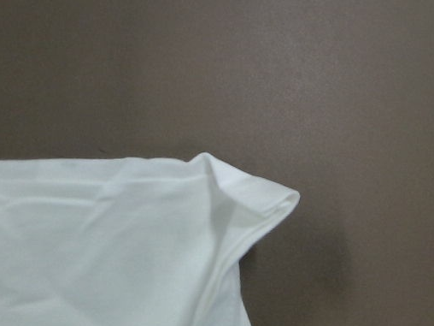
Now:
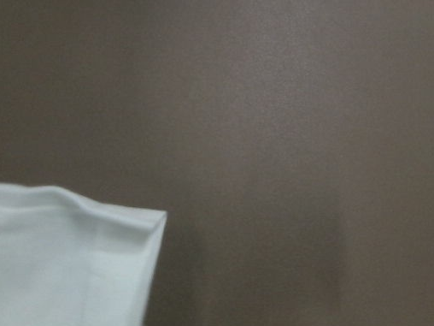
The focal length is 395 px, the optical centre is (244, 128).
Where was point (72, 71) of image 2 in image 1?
[195, 59]
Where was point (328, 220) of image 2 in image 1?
out of view
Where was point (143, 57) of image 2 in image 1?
[255, 43]
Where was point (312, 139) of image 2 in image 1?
[415, 109]
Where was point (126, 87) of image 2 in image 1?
[244, 71]
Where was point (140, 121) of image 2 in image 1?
[261, 101]
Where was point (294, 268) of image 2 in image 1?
[416, 226]
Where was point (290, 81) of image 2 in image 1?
[387, 57]
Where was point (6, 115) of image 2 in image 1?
[146, 101]
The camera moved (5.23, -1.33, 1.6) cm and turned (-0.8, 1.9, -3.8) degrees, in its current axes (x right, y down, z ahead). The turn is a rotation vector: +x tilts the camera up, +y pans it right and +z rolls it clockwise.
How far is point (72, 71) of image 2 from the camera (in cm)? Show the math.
Match in image 1: (195, 59)
Lens distortion: small
Without the rotation = (195, 59) rotated by (0.8, -1.9, 3.8) degrees = (186, 49)
Shift in x = 186 - 72 = 114 px
Pixels from centre = 186 - 244 = -58 px
Depth = (focal length · move right - pixels from centre · move ahead) / shift = (395 · 5.23 - (-58) · 1.6) / 114 = (2065.85 - (-92.8)) / 114 = 2158.65 / 114 = 18.9 cm
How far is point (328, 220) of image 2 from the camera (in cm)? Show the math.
Match in image 1: out of view, so can't triangulate
Depth ≈ 19.3 cm
